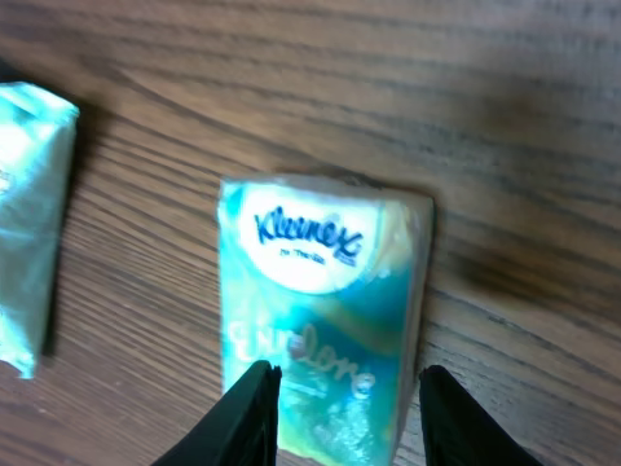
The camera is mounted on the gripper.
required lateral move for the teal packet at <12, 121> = left
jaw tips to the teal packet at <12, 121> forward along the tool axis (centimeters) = 5
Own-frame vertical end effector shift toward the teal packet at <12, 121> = up
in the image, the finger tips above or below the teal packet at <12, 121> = below
